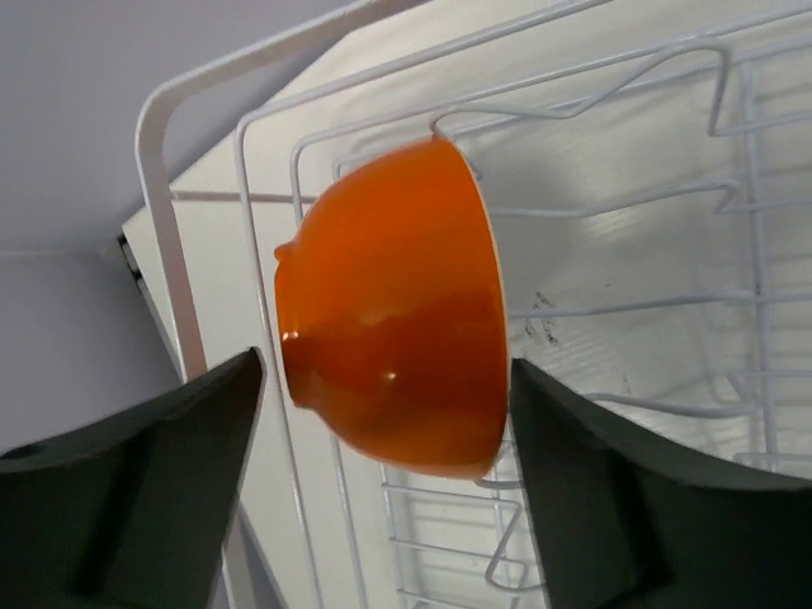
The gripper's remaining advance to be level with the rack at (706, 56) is 115 millimeters.
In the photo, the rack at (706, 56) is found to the right of the gripper.
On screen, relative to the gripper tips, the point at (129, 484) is lower.
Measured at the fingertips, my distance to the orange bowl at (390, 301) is 32 millimeters.
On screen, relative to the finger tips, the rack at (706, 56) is higher.
